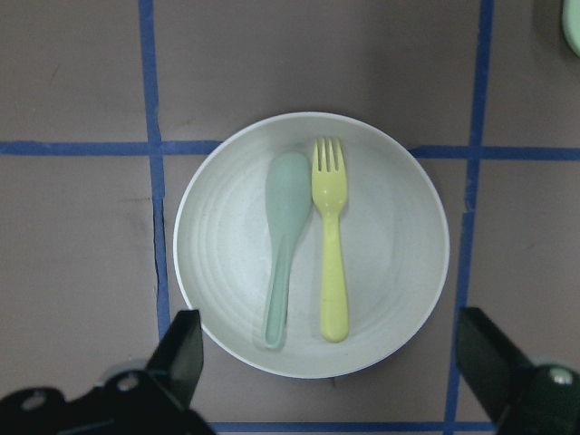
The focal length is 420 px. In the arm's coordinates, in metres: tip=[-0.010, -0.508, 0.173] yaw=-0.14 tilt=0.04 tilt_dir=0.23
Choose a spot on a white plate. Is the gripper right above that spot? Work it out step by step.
White plate: pixel (395, 233)
Spot straight below the gripper: (308, 221)
Gap right in the image: about 0.069 m
Gap up in the image: about -0.010 m
Image right, in the arm's axes = (cos(yaw), sin(yaw)) = (cos(-0.14), sin(-0.14)) = (0.990, -0.140)
Image up, in the arm's axes = (-sin(yaw), cos(yaw)) = (0.140, 0.990)
Move = gap right * image right + gap up * image up = 0.069 * (0.990, -0.140) + (-0.010) * (0.140, 0.990) = (0.067, -0.020) m
Target = tip + move = (-0.010, -0.508) + (0.067, -0.020) = (0.057, -0.528) m
Length of the move = sqrt(0.067^2 + (-0.020)^2) = 0.070 m
Lined up (within 0.02 m)? 0.070 >= 0.02, so no
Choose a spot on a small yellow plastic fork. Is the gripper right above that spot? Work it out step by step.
Small yellow plastic fork: pixel (329, 171)
Spot straight below the gripper: (308, 221)
Gap right in the image: about 0.014 m
Gap up in the image: about 0.041 m
Image right, in the arm's axes = (cos(yaw), sin(yaw)) = (cos(-0.14), sin(-0.14)) = (0.990, -0.140)
Image up, in the arm's axes = (-sin(yaw), cos(yaw)) = (0.140, 0.990)
Move = gap right * image right + gap up * image up = 0.014 * (0.990, -0.140) + 0.041 * (0.140, 0.990) = (0.020, 0.039) m
Target = tip + move = (-0.010, -0.508) + (0.020, 0.039) = (0.010, -0.469) m
Length of the move = sqrt(0.020^2 + 0.039^2) = 0.044 m
Lined up (within 0.02 m)? 0.044 >= 0.02, so no
